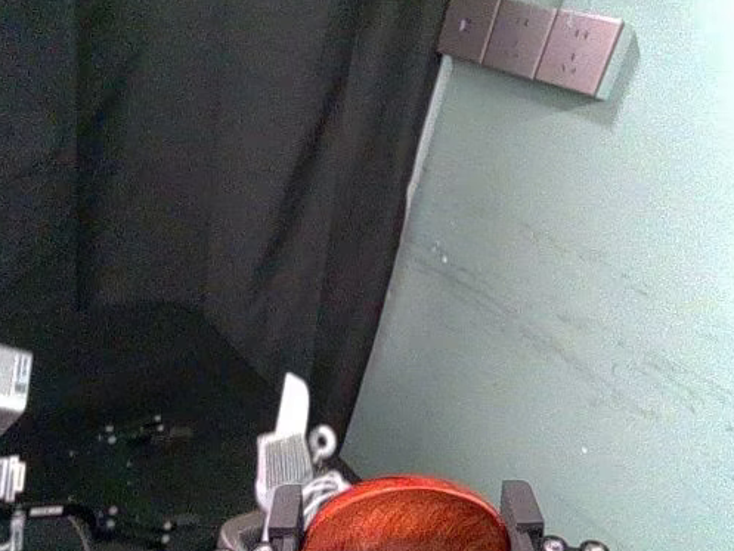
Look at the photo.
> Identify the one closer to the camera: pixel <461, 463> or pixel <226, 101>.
pixel <226, 101>
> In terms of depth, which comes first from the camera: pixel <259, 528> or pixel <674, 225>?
pixel <259, 528>
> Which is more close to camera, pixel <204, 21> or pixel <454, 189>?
pixel <204, 21>
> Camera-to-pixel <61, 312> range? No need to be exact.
83 cm
